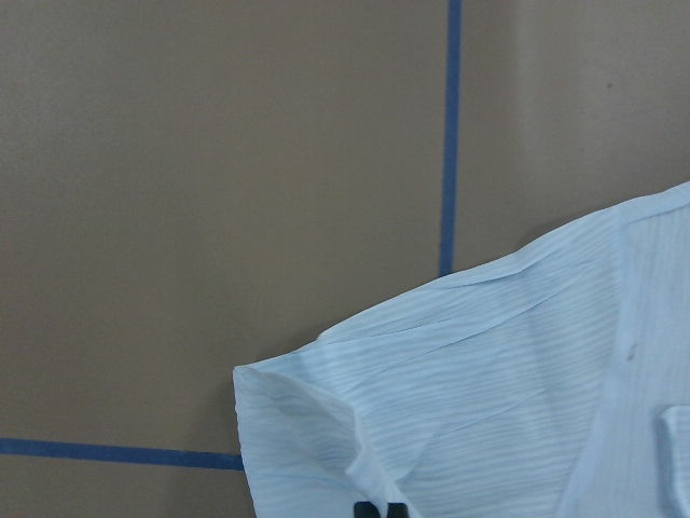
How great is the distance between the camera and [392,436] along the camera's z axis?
33.0cm

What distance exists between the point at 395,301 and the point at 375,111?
147 millimetres

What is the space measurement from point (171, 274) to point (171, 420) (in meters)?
0.098

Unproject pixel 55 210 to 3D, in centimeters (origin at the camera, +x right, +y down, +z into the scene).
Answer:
(-20.6, -3.6, 35.6)

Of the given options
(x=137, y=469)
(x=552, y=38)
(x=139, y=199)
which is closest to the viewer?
(x=137, y=469)

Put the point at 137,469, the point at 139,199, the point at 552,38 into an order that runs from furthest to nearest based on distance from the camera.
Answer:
1. the point at 552,38
2. the point at 139,199
3. the point at 137,469

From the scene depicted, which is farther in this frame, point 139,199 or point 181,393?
point 139,199

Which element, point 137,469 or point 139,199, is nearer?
point 137,469

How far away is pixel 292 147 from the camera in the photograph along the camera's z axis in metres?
0.372

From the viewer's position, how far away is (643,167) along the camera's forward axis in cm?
37.7

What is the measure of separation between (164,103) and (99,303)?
154 mm

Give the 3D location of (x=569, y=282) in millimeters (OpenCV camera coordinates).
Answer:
(158, 14, 354)

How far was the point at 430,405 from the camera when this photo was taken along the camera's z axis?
0.336 metres

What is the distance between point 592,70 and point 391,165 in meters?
0.178

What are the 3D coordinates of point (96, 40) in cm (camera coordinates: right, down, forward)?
(-19.1, -17.0, 38.3)

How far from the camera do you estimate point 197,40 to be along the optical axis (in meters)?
0.385

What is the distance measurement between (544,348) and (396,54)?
24.5cm

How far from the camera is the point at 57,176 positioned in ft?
1.184

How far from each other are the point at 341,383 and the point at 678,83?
34.9 centimetres

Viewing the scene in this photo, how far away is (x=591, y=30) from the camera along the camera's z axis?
39.9cm

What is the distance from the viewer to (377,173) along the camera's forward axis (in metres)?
0.371

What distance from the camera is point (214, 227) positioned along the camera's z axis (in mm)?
359

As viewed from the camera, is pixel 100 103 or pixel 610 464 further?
pixel 100 103
